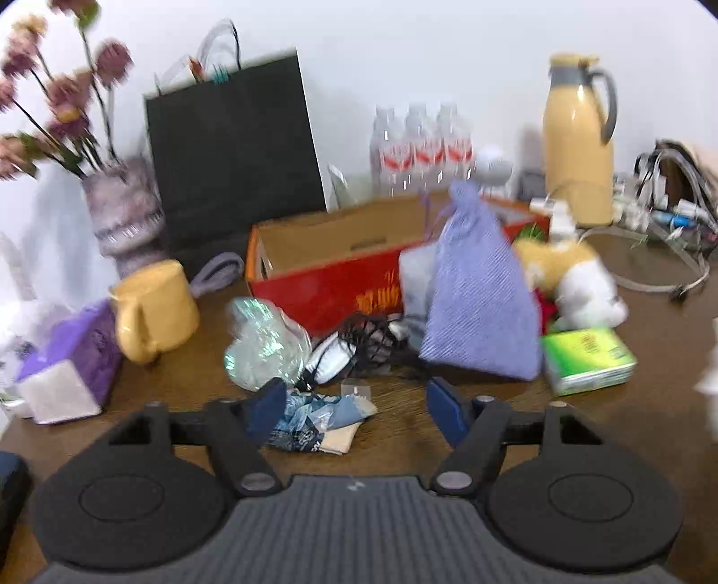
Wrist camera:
the spot at pixel x=553, y=433 depth value:
2.8 inches
Distance (the spot at pixel x=470, y=51, the spot at pixel x=154, y=147):
23.9 inches
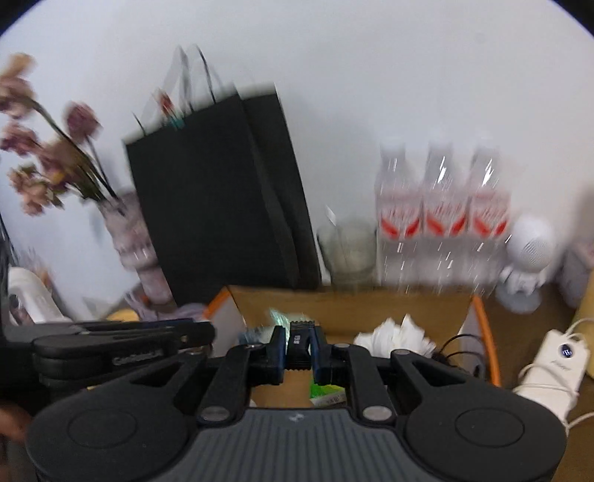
the spot at pixel x=66, y=284 depth value:
43.0 inches
Distance (the spot at pixel x=323, y=439, the spot at pixel x=110, y=101):
27.2 inches
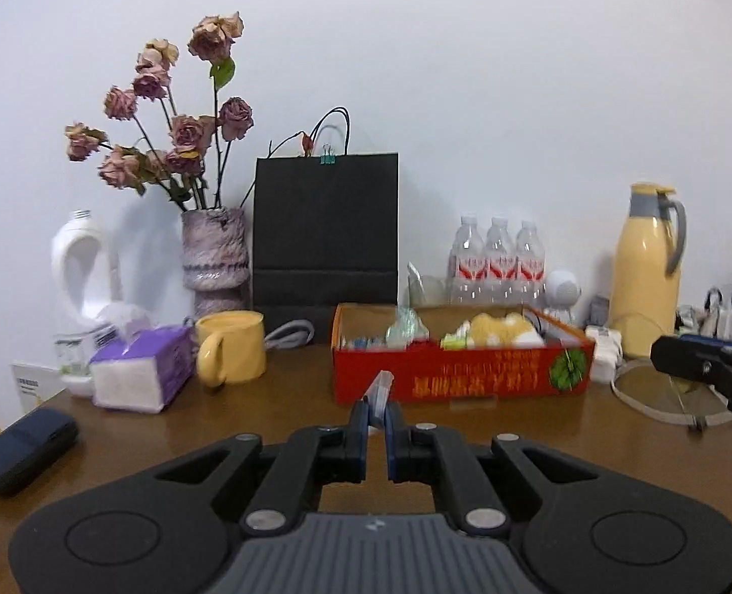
the spot at pixel x=671, y=475 depth value:
9.0 inches
Distance (the spot at pixel x=75, y=155, the spot at pixel x=187, y=31):
16.2 inches
